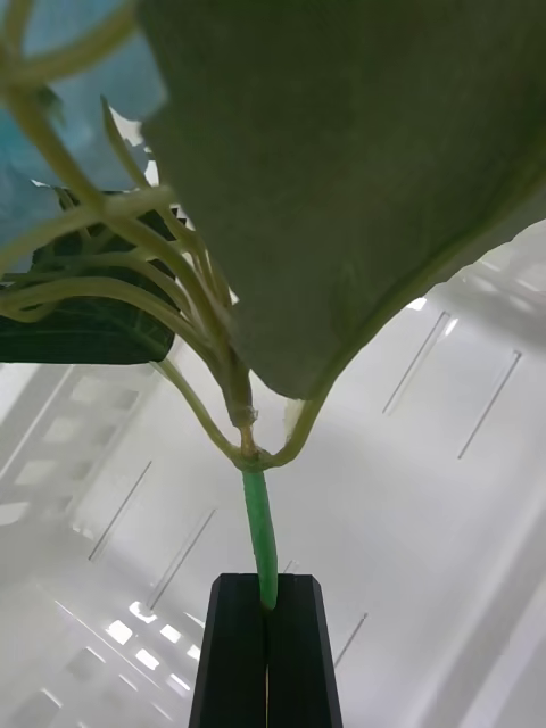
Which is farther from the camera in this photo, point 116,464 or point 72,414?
point 116,464

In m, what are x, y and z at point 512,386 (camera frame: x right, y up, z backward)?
(0.143, -0.013, -0.262)

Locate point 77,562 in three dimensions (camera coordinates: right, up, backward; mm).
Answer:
(-121, -125, -278)

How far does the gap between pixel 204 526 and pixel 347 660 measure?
11.1 centimetres

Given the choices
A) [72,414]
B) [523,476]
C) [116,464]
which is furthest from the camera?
[116,464]

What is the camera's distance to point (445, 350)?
0.891ft

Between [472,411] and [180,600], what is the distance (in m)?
0.209

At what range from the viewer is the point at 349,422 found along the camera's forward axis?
27.2 cm

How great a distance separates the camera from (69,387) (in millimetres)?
220

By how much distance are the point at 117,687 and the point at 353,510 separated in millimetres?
164

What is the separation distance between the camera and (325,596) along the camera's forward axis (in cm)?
25.7

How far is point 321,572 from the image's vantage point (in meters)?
0.260

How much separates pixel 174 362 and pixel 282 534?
126 mm

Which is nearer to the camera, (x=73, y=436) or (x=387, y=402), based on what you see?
(x=73, y=436)

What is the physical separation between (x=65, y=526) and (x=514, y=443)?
0.912ft

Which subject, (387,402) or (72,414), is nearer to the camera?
(72,414)

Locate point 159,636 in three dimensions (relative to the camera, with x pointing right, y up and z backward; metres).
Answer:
(-0.067, -0.164, -0.266)

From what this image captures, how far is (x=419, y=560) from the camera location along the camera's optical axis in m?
0.255

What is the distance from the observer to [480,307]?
272mm

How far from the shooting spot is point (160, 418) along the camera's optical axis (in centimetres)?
28.7

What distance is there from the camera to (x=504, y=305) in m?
0.270

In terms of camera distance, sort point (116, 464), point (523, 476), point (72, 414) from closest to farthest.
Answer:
point (72, 414), point (523, 476), point (116, 464)

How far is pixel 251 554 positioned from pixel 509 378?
7.32 inches
